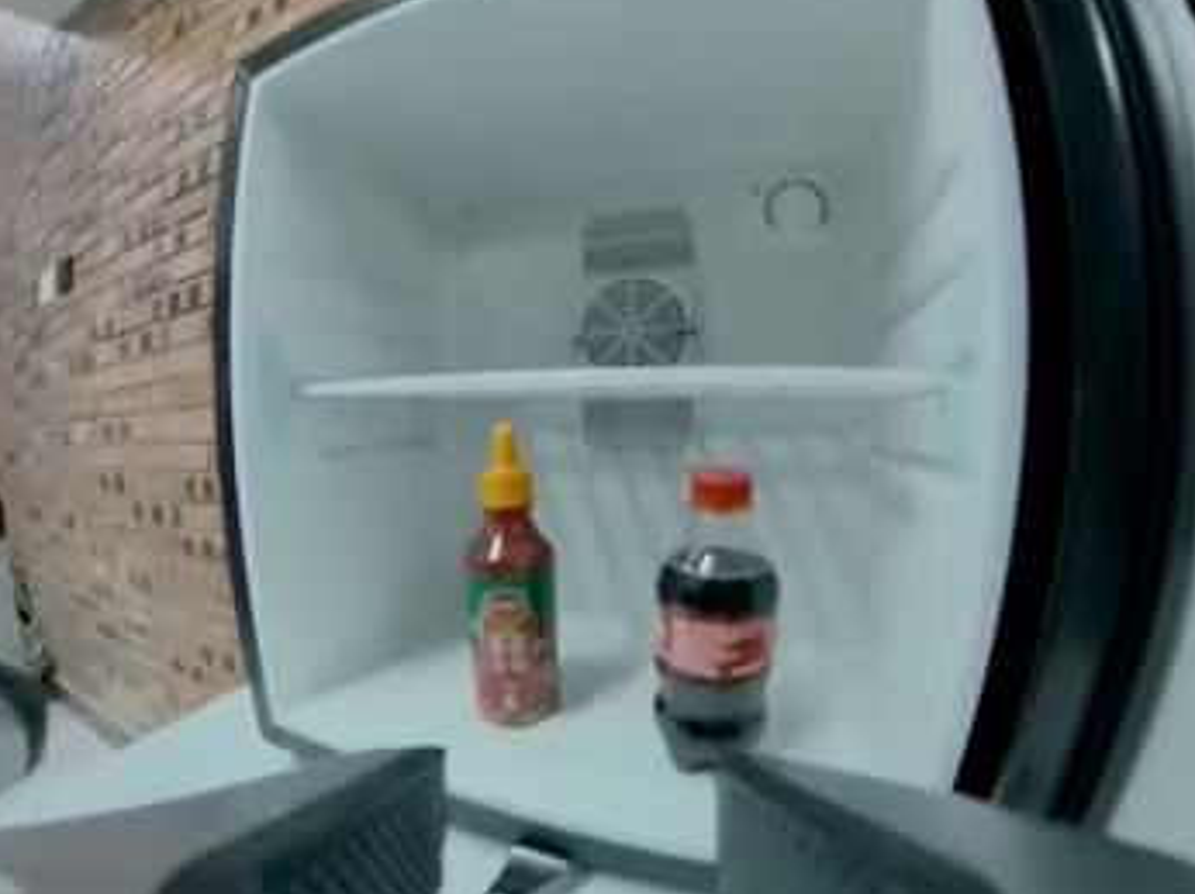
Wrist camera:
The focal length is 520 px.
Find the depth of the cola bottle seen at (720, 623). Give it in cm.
I'd say 22.5 centimetres.
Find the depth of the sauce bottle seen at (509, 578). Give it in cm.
I'd say 28.4 centimetres.
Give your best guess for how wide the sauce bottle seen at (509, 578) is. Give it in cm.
Roughly 4.9 centimetres.
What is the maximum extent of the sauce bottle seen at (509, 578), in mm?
178 millimetres.
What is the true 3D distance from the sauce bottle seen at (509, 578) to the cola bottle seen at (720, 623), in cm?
Around 11.8 centimetres.
